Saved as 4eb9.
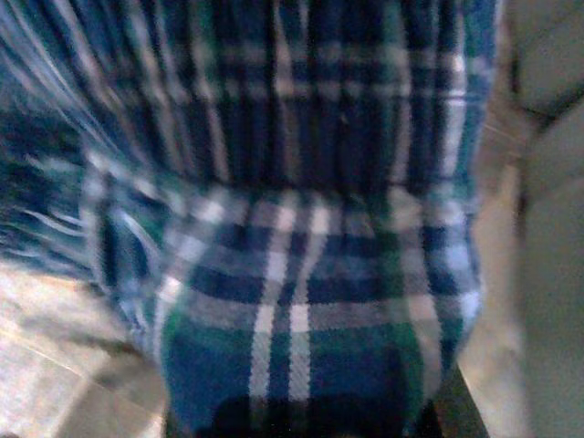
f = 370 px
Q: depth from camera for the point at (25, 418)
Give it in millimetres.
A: 587 millimetres
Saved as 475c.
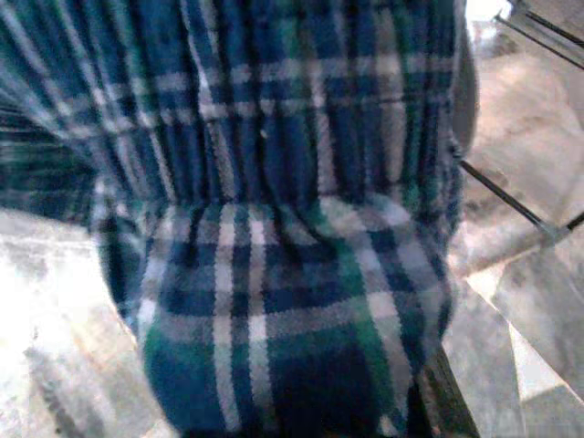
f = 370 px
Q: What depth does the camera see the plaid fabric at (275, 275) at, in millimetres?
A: 64 millimetres
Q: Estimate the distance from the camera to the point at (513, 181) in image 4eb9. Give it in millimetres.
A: 874 millimetres
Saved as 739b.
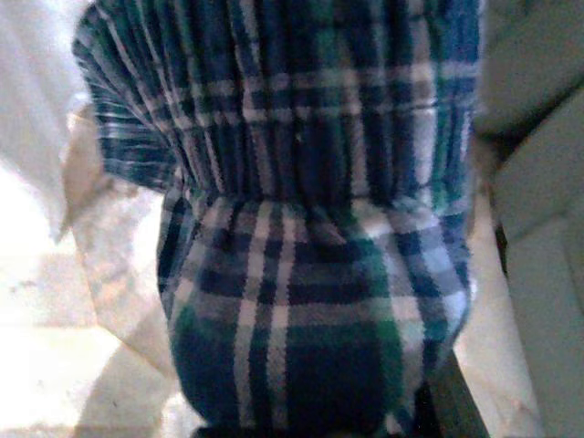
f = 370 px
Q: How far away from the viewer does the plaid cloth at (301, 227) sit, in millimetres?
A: 65 millimetres
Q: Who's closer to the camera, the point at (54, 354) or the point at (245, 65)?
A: the point at (245, 65)
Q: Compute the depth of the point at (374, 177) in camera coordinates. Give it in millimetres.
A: 65 millimetres
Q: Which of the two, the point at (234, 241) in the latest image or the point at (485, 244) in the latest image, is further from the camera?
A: the point at (485, 244) in the latest image
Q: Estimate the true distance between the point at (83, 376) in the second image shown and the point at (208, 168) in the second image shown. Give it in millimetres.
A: 734 millimetres
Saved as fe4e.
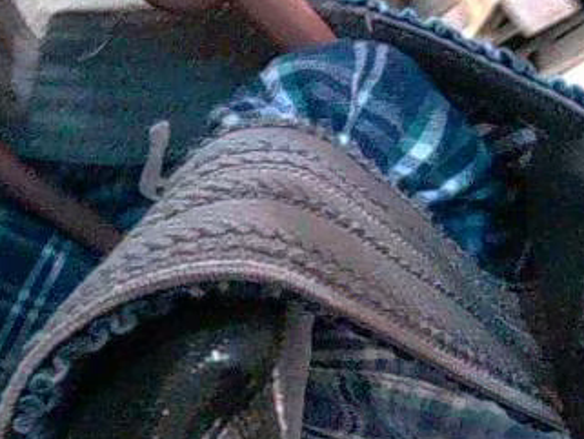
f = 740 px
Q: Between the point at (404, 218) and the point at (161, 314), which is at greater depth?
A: the point at (404, 218)
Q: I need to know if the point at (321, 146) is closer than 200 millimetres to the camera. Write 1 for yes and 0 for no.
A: 1
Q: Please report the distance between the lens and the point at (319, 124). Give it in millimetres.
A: 95 millimetres
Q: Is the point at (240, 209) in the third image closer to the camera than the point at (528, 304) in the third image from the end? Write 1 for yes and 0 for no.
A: 1
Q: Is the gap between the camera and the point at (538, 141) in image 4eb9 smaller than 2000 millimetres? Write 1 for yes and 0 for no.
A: 1
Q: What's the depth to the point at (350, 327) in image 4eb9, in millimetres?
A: 61 millimetres
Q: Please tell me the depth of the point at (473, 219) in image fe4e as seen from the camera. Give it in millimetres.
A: 99 millimetres
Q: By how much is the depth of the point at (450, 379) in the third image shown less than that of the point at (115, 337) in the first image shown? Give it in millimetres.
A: 579 millimetres
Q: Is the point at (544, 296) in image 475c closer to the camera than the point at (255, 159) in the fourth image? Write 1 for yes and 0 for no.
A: 0
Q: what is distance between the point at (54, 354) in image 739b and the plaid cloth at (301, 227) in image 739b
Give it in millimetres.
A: 724 millimetres
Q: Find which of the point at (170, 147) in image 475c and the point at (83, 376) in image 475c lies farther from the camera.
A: the point at (83, 376) in image 475c
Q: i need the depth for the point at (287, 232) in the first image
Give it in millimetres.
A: 65 millimetres
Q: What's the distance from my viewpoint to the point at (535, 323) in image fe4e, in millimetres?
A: 85 millimetres
